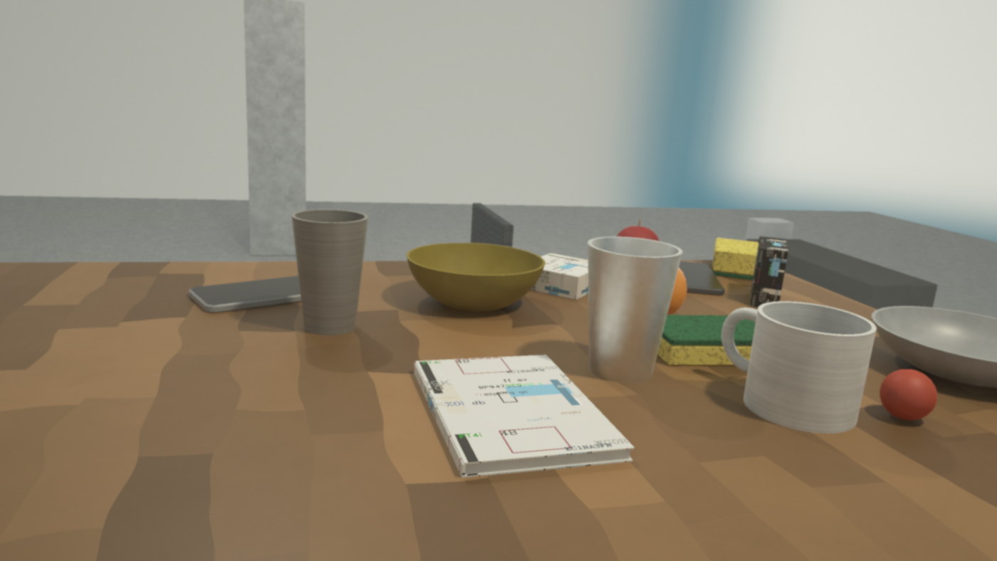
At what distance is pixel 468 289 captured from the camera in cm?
73.4

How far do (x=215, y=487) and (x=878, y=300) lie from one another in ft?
8.876

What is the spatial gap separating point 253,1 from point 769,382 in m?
3.262

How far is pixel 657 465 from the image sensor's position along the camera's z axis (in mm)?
480

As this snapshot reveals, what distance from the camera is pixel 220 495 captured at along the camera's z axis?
41.4 cm

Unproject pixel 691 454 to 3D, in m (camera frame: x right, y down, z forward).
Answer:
(0.132, 0.119, 0.497)

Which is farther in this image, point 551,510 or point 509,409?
point 509,409

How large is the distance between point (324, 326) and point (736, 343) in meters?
0.379

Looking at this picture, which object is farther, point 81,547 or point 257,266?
point 257,266

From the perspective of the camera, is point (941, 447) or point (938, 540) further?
point (941, 447)

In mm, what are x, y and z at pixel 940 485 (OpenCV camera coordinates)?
(290, 135, 477)

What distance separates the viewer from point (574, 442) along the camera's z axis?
0.482 metres

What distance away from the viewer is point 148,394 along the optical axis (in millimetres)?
535

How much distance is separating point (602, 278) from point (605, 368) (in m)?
0.080

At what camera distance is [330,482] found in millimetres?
435

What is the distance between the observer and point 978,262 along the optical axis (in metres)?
4.523

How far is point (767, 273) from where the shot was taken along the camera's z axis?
2.798 ft
